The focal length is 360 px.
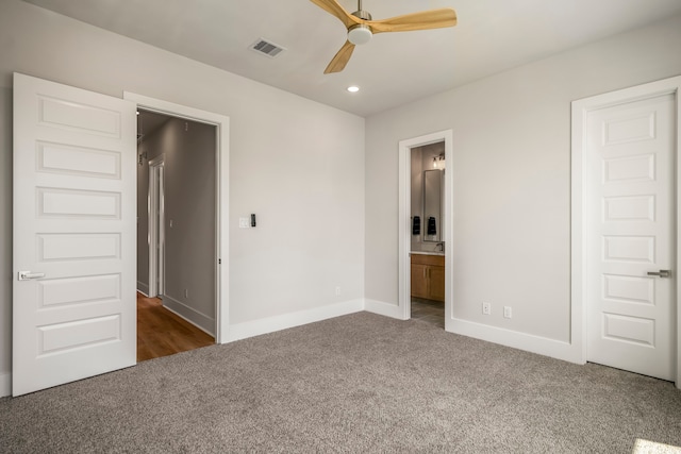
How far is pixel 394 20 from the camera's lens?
2.12 m

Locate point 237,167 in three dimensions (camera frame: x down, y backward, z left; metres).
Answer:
(-0.63, -3.75, 1.08)

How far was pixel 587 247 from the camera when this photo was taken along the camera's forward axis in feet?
10.3

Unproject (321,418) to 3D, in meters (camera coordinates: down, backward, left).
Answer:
(1.19, -2.21, 0.12)

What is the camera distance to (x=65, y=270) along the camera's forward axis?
8.65 ft

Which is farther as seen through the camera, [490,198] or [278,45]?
[490,198]

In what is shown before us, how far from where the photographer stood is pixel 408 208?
4.62 meters

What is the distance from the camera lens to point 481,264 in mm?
3801

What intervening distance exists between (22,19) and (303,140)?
2.61m

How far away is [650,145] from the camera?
9.29 feet

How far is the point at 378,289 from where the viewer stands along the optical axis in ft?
16.2

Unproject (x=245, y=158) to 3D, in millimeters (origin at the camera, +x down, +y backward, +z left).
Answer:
(-728, -3809, 1018)

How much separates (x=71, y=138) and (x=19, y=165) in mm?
371

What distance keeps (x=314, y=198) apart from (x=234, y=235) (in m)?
1.20

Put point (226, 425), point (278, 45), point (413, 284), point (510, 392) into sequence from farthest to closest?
point (413, 284) → point (278, 45) → point (510, 392) → point (226, 425)

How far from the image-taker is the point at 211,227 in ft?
13.0

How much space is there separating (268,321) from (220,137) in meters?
2.04

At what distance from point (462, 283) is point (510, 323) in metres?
0.62

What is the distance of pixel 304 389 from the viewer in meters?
2.61

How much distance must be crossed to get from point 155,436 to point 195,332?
2124 mm

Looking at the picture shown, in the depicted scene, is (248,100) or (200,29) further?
(248,100)

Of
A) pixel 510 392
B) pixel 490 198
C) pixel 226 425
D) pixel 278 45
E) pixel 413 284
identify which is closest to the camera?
pixel 226 425
